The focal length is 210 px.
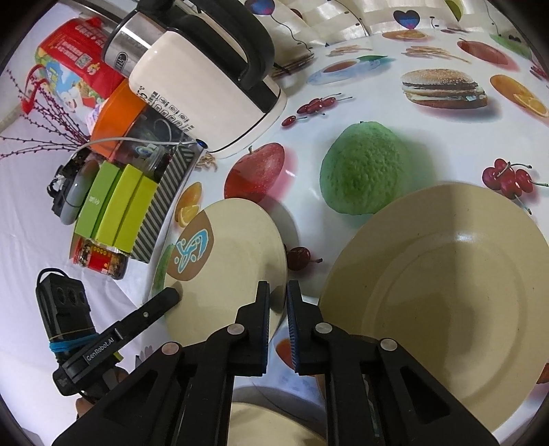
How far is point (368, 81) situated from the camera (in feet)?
0.56

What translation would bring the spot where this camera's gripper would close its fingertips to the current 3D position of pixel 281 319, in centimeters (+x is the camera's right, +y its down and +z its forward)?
(0.4, 2.2, 0.5)

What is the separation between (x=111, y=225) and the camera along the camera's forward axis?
0.29 m

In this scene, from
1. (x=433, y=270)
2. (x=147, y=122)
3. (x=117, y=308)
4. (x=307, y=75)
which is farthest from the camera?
(x=117, y=308)

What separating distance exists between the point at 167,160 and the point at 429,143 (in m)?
0.41

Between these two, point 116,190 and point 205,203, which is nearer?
point 205,203

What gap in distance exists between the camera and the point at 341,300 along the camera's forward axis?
10.3 cm

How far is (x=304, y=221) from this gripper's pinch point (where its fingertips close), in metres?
0.06

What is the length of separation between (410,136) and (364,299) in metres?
0.13

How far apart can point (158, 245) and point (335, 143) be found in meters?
0.30

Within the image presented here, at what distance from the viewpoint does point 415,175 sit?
0.378ft

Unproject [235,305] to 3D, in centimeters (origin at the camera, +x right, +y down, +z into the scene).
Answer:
(-2.9, 5.5, 15.3)

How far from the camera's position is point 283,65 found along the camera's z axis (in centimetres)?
30.8

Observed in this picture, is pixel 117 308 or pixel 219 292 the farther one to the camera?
pixel 117 308

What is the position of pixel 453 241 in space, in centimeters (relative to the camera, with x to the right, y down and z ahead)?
(9.1, 0.4, 7.8)

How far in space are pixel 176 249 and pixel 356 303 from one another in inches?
7.26

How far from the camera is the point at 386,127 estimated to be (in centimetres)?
14.0

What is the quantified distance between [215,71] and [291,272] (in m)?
0.21

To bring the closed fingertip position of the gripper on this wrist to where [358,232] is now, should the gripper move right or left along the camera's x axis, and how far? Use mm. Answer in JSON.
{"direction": "right", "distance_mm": 45}

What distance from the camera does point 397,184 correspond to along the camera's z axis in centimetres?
12.2

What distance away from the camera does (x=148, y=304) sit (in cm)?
16.2

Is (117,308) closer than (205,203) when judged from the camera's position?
No

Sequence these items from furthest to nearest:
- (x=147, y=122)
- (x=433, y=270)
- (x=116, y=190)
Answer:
1. (x=147, y=122)
2. (x=116, y=190)
3. (x=433, y=270)

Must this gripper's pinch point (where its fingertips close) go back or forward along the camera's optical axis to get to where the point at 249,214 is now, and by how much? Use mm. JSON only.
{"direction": "forward", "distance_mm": 34}

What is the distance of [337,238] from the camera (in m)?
0.14

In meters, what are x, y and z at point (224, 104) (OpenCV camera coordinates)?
(-0.056, -0.144, 0.200)

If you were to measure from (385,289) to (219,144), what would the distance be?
0.24 metres
